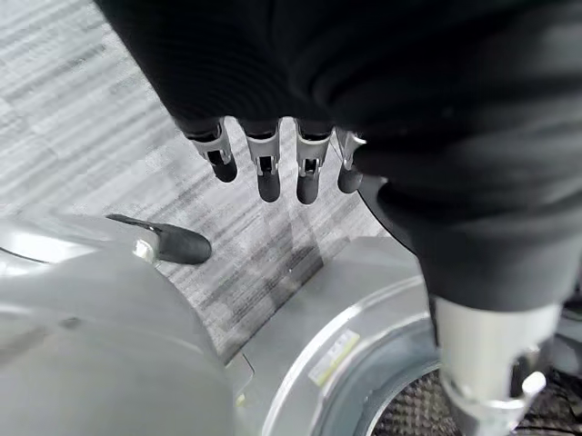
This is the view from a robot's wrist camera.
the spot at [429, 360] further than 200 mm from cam Yep.
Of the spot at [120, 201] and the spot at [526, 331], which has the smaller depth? spot at [526, 331]
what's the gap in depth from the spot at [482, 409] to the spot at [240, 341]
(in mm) 475
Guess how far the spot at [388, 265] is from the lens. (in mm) 490
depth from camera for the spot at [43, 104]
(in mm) 424
